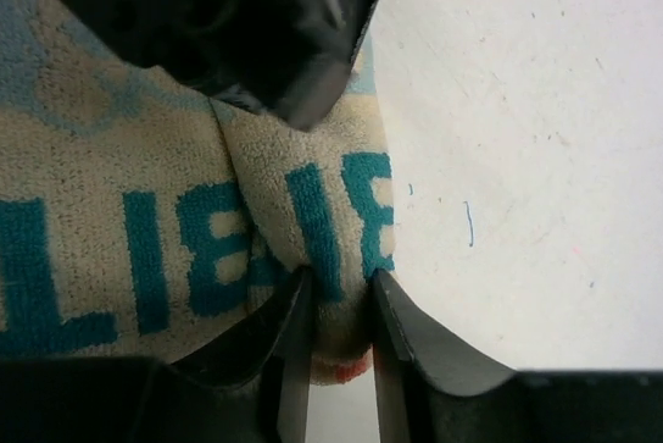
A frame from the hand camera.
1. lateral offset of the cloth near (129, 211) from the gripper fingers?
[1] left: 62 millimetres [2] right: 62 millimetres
[1]
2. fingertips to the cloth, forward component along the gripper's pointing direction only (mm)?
10 millimetres.
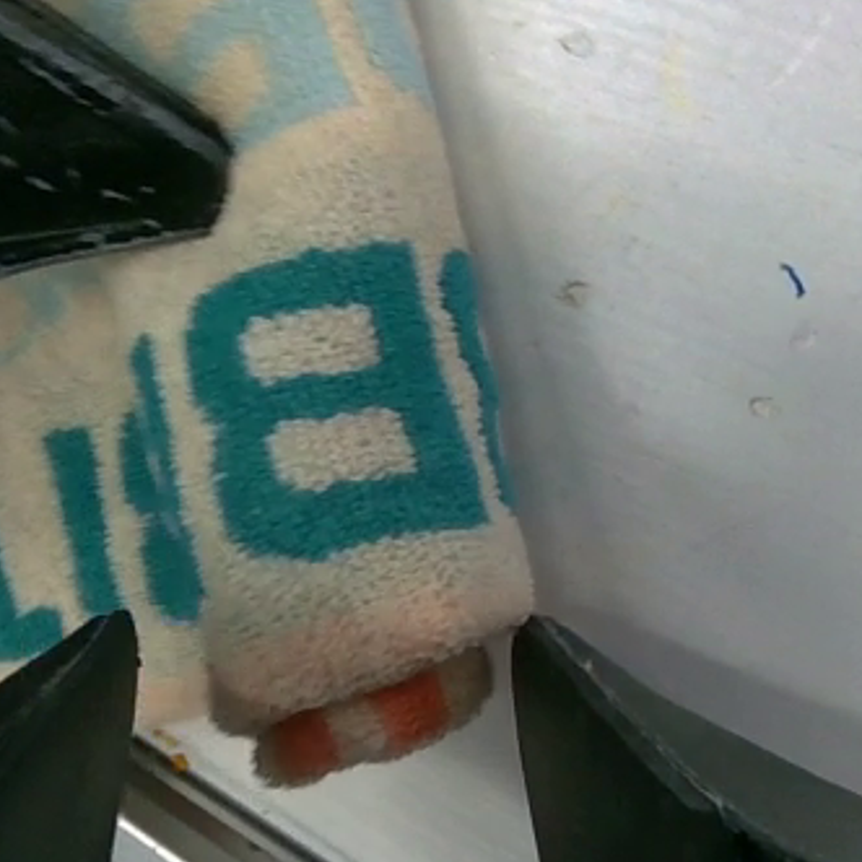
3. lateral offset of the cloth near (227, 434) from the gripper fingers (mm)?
Left: 13 millimetres.
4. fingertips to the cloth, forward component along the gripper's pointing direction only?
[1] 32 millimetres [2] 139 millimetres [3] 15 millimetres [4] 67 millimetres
[3]
